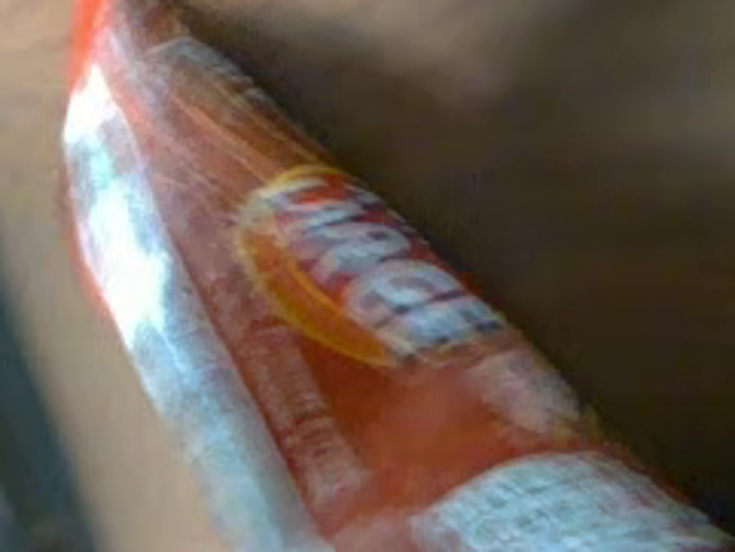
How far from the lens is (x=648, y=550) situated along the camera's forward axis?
80 millimetres

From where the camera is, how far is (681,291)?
3.01 inches

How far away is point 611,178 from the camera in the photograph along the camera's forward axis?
0.257ft

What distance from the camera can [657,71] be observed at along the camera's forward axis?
0.228ft

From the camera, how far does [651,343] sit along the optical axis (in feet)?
0.269

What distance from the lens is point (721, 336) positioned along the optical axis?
0.075 metres
